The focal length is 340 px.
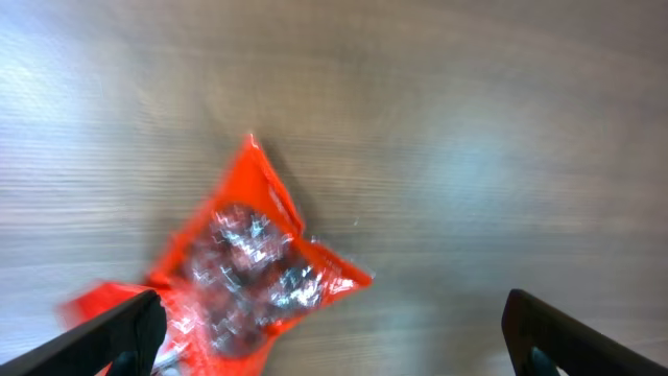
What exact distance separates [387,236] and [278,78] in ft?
0.424

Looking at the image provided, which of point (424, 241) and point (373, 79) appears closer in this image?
point (373, 79)

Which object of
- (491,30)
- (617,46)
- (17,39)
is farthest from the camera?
(617,46)

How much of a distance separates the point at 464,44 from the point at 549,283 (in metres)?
0.220

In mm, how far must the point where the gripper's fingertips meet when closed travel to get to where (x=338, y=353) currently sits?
180

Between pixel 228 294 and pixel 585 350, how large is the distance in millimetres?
188

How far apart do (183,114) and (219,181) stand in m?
0.043

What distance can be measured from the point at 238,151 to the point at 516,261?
239 mm

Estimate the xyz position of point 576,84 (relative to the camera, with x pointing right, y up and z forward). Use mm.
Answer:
(190, 82, 263)

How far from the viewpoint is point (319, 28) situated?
0.662 feet

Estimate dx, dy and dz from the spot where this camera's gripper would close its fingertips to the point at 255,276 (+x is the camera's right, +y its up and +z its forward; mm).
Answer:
(-49, -21, 118)

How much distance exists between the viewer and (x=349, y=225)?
23.3 centimetres

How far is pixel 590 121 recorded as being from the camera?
0.274m

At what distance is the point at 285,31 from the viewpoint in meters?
0.197

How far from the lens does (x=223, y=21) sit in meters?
0.187

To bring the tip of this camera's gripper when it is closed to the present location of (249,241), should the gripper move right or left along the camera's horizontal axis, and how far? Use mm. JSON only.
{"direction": "left", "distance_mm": 51}

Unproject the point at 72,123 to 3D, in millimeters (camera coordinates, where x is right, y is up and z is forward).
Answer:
(-138, 34, 177)

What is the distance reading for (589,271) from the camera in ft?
1.015

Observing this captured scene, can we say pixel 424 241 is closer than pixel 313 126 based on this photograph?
No

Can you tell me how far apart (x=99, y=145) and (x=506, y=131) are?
0.876ft

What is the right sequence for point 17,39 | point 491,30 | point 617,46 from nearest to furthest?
point 17,39 → point 491,30 → point 617,46

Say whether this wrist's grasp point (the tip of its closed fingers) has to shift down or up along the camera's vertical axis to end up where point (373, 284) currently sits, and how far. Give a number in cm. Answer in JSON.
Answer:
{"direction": "down", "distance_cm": 3.6}

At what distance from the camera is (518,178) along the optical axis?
0.870ft

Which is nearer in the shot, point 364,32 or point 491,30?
point 364,32

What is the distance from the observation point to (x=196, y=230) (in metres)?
0.203

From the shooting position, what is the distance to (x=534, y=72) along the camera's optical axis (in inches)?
9.84

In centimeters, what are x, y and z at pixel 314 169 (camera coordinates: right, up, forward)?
(-1.3, 1.2, 21.8)
